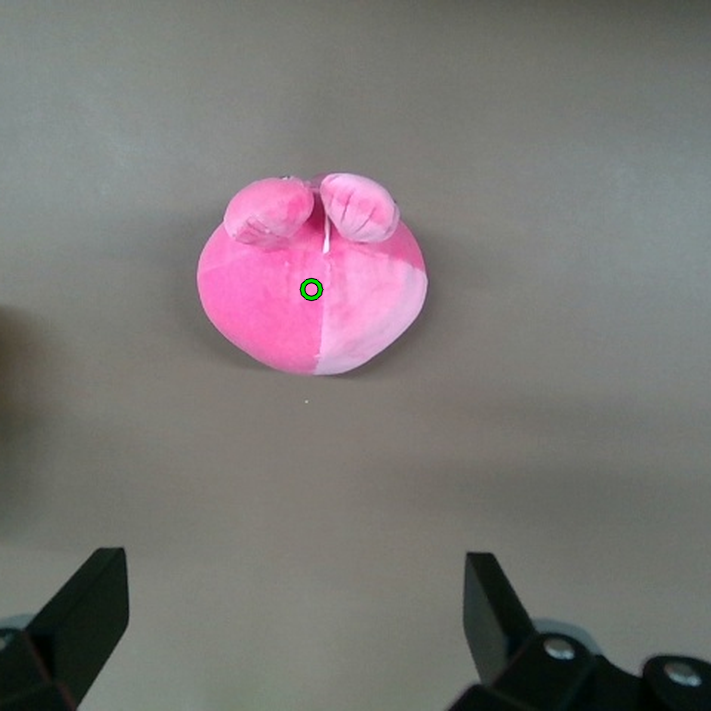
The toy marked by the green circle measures 18.6 cm across.
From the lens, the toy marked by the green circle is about 40.9 cm away.
